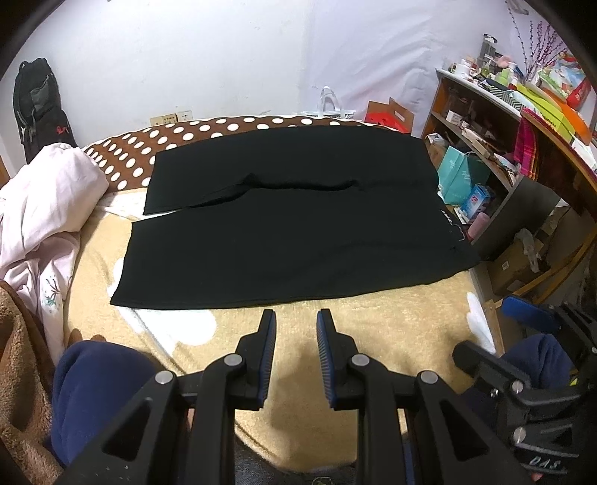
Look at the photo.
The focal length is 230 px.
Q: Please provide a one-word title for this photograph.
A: Laundry
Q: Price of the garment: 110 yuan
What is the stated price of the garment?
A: 110 yuan
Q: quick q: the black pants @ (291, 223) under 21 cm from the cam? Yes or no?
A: No.
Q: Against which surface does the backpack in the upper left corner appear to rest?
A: The white wall
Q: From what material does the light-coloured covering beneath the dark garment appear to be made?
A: It appears to be made of a soft, plush fabric.
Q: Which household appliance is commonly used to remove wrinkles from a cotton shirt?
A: A clothes iron
